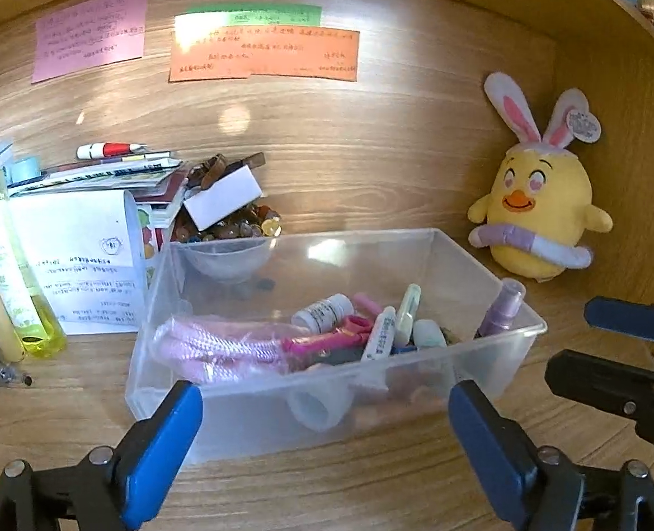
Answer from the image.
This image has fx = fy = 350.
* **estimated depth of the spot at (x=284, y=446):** 185 millimeters.
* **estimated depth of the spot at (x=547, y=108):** 414 millimeters.
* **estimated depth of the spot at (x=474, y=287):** 275 millimeters.
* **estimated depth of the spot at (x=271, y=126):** 362 millimeters.
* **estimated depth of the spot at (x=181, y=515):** 144 millimeters.
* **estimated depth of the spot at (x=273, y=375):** 162 millimeters.
